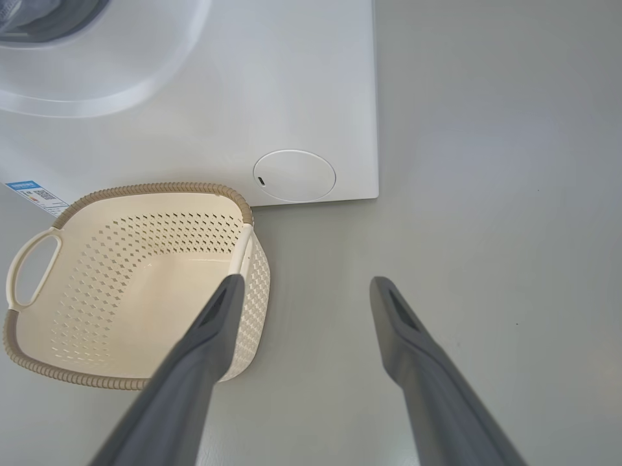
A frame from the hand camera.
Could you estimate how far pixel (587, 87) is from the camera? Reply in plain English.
The z-distance from the camera to pixel (587, 87) is 0.466m.
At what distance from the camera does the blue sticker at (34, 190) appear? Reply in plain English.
Looking through the camera, the blue sticker at (34, 190) is about 0.474m away.
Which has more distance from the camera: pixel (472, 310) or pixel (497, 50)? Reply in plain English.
Of pixel (497, 50) and pixel (472, 310), the more distant from the viewpoint is pixel (497, 50).
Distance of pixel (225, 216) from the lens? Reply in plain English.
Judging by eye, pixel (225, 216) is 0.391m from the camera.
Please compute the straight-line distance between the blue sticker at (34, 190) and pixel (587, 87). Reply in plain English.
Measured in 3D, the distance from the blue sticker at (34, 190) to pixel (587, 87) is 0.857m.
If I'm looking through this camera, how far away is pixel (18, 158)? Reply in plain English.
Along the camera's viewing axis, pixel (18, 158) is 0.404m out.
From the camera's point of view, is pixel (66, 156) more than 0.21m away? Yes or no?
Yes
